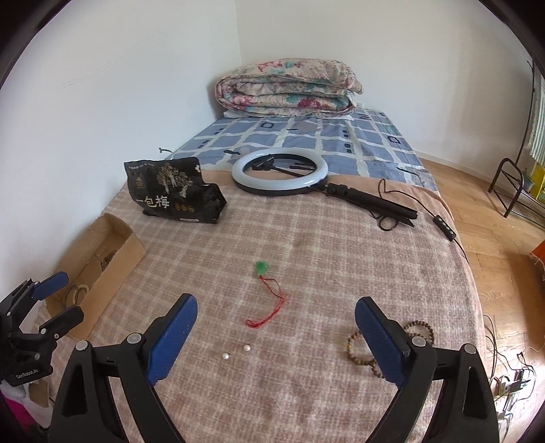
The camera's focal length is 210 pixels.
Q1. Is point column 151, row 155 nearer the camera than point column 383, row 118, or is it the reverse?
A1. point column 151, row 155

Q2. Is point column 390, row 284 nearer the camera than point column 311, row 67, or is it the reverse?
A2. point column 390, row 284

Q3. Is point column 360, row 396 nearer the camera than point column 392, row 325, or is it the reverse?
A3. point column 392, row 325

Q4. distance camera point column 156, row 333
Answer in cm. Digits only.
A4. 7.2

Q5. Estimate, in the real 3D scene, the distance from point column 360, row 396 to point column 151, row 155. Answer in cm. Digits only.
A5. 92.4

